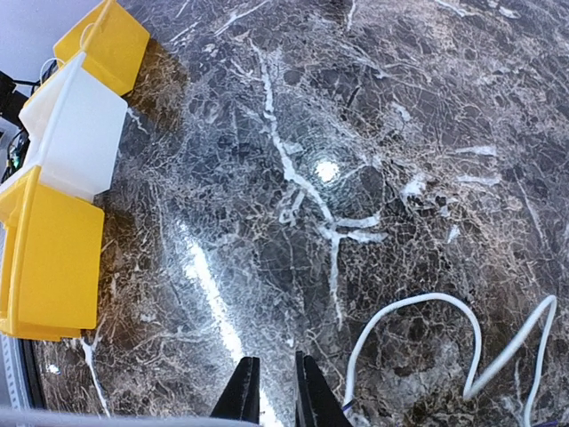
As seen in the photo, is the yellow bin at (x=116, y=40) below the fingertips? No.
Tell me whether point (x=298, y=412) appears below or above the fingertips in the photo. Below.
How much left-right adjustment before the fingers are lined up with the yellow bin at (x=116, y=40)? 0.174 m to the left.
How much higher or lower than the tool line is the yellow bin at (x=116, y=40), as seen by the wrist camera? 0.144 m up.
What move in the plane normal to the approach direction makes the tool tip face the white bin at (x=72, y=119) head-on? 0.171 m to the left, 0.069 m up.
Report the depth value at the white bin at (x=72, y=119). 0.207 m.
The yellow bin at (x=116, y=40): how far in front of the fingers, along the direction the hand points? 0.254 m.
